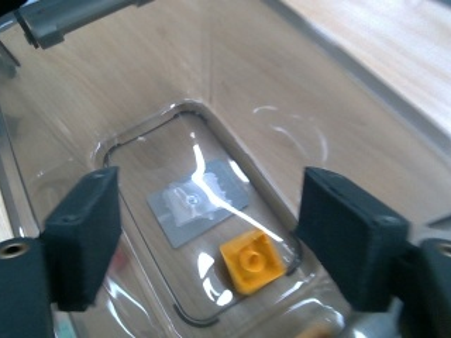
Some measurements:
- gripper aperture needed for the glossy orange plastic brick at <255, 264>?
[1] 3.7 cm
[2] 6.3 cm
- [1] 3.7 cm
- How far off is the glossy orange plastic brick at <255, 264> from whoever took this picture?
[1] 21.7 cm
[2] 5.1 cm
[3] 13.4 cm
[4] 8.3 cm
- [1] 21.7 cm
